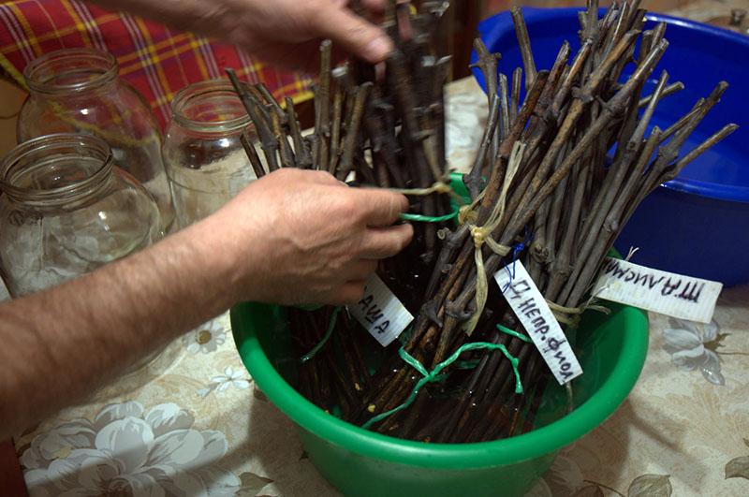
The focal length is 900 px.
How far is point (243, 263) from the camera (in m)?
0.630
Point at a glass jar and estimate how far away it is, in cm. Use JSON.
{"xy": [97, 114], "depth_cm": 92.9}
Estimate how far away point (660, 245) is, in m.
0.868
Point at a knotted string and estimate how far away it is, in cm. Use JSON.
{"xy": [486, 237], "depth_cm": 69.9}
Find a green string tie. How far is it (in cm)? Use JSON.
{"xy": [438, 370], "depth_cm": 72.3}
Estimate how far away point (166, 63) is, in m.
1.146
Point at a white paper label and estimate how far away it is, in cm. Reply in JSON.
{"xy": [657, 290], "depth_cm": 70.4}
